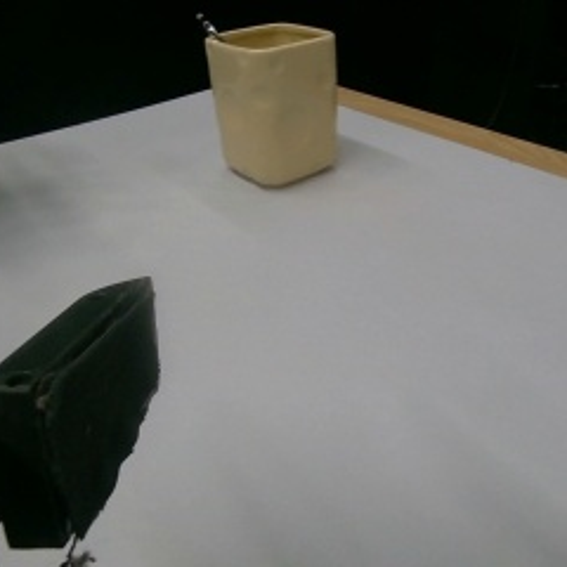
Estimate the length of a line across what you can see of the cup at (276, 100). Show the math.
Actual span ≈ 9.9 cm
Endpoints: (213, 100), (336, 100)
Span in pixels = 336 - 213 = 123 px
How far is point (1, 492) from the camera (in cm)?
6.6
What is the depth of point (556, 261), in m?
0.330
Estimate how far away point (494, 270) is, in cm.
32.4
